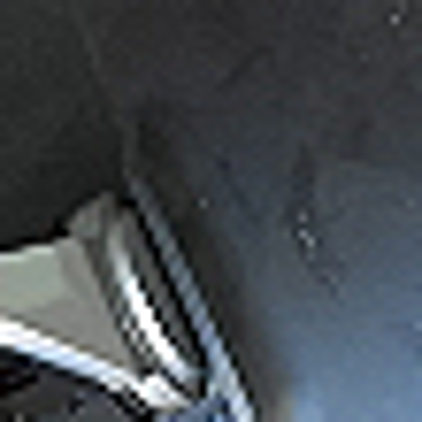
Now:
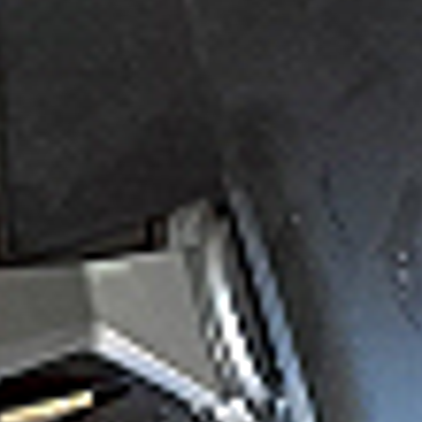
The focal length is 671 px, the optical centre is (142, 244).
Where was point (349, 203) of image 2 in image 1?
[247, 178]
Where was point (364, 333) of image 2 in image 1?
[279, 299]
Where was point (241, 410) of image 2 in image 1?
[164, 387]
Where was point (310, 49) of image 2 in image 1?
[191, 40]
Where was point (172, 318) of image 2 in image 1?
[75, 304]
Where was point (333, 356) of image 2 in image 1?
[254, 326]
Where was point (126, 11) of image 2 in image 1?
[22, 33]
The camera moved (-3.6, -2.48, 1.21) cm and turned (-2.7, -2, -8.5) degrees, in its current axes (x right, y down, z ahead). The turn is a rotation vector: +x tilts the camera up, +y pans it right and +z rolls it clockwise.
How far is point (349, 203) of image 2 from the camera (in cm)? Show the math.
Same point in image 1: (247, 178)
Lens distortion: small
With the camera's turn undone = (247, 178) rotated by (2.7, 2, 8.5) degrees = (283, 164)
Disparity in x = 283 - 349 = -66 px
Pixels from centre = 283 - 142 = 141 px
Depth = (focal length * move right - pixels from centre * move ahead) / disparity = (671 * (-3.6) - 141 * 1.21) / (-66) = (-2415.6 - 170.61) / (-66) = -2586.21 / (-66) = 39.2 cm
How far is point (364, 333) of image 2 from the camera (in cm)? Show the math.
Same point in image 1: (279, 299)
Lens distortion: small
With the camera's turn undone = (279, 299) rotated by (2.7, 2, 8.5) degrees = (296, 289)
Disparity in x = 296 - 364 = -68 px
Pixels from centre = 296 - 142 = 154 px
Depth = (focal length * move right - pixels from centre * move ahead) / disparity = (671 * (-3.6) - 154 * 1.21) / (-68) = (-2415.6 - 186.34) / (-68) = -2601.94 / (-68) = 38.3 cm
